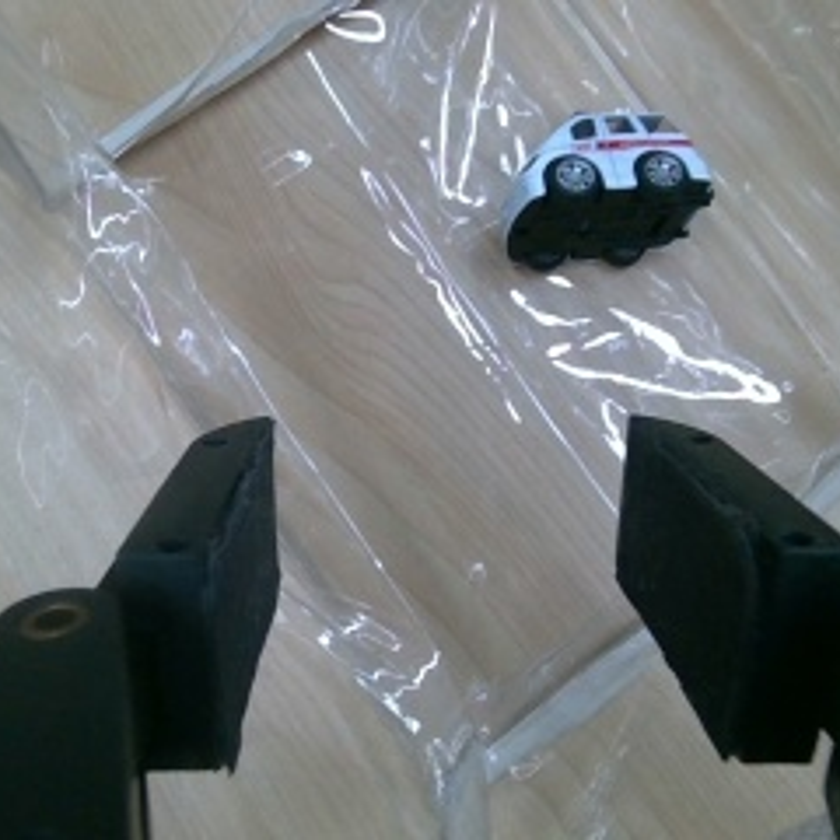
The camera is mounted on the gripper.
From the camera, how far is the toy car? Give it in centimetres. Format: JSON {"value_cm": 22.7}
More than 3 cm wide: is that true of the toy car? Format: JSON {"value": true}
